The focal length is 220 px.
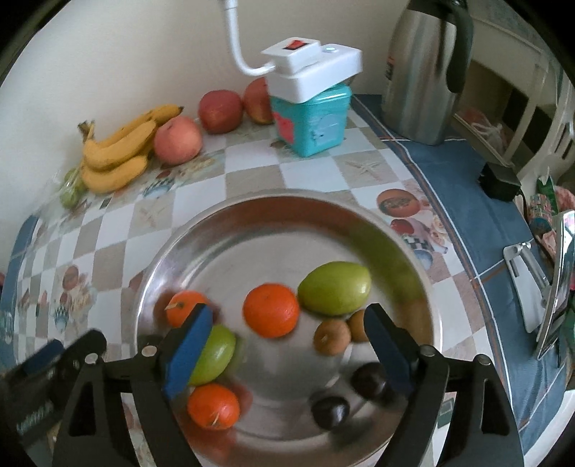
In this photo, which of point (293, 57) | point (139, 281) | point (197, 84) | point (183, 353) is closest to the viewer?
point (183, 353)

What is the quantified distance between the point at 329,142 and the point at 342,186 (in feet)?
0.220

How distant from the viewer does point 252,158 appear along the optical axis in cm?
25.7

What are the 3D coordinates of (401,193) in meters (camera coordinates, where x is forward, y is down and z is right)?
(0.214, -0.059, 0.127)

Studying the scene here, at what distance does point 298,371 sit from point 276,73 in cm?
24.6

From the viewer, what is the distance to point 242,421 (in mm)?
124

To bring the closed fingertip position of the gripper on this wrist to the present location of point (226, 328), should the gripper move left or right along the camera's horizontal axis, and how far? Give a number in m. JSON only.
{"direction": "left", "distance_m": 0.043}

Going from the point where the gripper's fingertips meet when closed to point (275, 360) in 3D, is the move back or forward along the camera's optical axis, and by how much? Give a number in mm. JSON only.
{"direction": "forward", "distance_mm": 19}

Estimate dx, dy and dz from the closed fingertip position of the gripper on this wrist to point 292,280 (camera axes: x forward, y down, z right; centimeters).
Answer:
(4.9, -1.0, 0.4)

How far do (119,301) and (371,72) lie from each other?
546mm

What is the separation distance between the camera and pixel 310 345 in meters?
0.152

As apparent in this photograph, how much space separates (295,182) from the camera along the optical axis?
23.1 cm

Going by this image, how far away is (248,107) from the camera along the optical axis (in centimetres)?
27.4

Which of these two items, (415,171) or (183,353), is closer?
(183,353)

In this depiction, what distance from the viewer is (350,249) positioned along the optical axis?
0.180 m

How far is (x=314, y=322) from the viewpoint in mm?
161

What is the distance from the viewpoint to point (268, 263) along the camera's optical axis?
0.613ft

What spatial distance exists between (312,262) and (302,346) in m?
0.069

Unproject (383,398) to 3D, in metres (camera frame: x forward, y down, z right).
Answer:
(0.119, 0.109, 0.070)

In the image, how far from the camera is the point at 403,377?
0.063 m

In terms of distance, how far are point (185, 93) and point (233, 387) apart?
42.5 cm

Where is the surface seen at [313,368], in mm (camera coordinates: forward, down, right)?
(143, 89, 20)

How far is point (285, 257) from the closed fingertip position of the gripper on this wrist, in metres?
0.065

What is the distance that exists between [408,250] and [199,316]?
14.6 cm

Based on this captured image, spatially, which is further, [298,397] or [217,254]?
[217,254]

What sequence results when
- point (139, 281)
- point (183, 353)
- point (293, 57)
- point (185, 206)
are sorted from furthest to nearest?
point (185, 206) > point (139, 281) > point (293, 57) > point (183, 353)

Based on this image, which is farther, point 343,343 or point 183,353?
point 343,343
